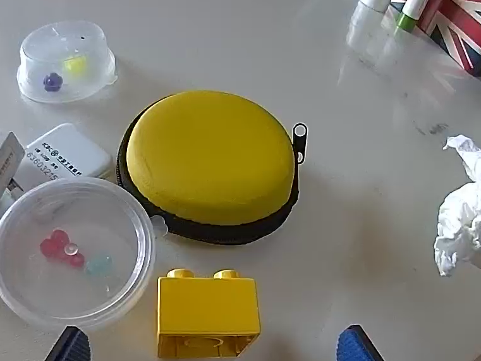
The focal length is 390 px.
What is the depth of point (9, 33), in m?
0.229
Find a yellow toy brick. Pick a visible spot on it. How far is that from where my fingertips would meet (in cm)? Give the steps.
Where the fingertips would meet: pixel (215, 337), depth: about 13.1 cm
Yellow toy brick: pixel (204, 315), depth: about 11.7 cm
Ahead = object depth - fingertip depth = 11.7 - 13.1 = -1.4 cm
Right of the fingertips: about -0.3 cm
Down from the fingertips: about -1.0 cm
Straight-line distance = sqrt(ahead^2 + right^2 + down^2) = sqrt((-1.4)^2 + (-0.3)^2 + (-1.0)^2) = 1.7 cm
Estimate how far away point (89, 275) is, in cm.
14.0
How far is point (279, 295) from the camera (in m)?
0.160
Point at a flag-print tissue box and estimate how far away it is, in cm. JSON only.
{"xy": [478, 21], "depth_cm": 27.4}
